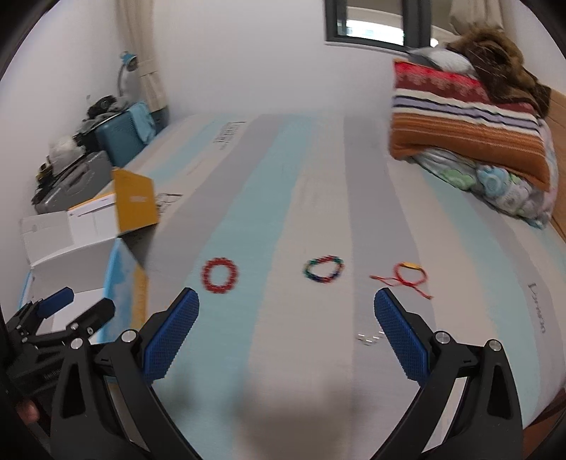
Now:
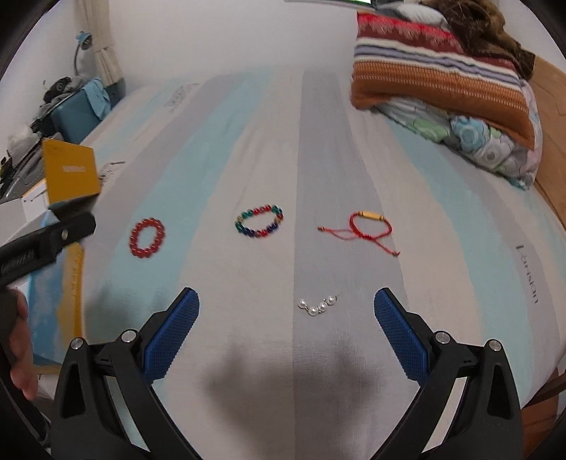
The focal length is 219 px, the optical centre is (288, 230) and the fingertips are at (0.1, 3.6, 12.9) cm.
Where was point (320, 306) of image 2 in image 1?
[373, 338]
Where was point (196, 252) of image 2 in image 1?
[271, 292]
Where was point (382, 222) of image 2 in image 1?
[420, 271]
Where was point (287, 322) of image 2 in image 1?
[349, 350]
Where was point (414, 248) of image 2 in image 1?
[445, 292]
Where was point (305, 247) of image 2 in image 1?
[361, 291]
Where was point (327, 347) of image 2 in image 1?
[378, 369]
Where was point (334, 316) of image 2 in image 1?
[383, 346]
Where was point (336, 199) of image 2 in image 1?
[384, 251]
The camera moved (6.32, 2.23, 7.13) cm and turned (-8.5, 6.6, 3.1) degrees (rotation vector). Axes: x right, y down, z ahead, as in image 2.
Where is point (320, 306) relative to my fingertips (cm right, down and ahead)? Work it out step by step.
In image 1: (373, 338)
Lens distortion: too large to triangulate
Depth by eye ≈ 23.6 cm
Right of the camera ≈ 3.6 cm
Down from the camera ≈ 8.6 cm
From the fingertips = (right, down, depth) - fingertips = (3.6, 8.6, 23.6) - (0.1, 3.6, 12.9) = (3.5, 5.0, 10.7) cm
If I closed now, would that point be between the fingertips? no
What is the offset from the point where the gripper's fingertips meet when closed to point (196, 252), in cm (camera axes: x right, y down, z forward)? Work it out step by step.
In image 1: (271, 292)
Lens distortion: too large to triangulate
Depth by eye ≈ 28.4 cm
Right of the camera ≈ -12.8 cm
Down from the camera ≈ 3.0 cm
From the fingertips = (right, down, depth) - fingertips = (-12.8, 3.0, 28.4) - (0.1, 3.6, 12.9) = (-12.9, -0.6, 15.5) cm
If I closed now, would that point be between the fingertips? no
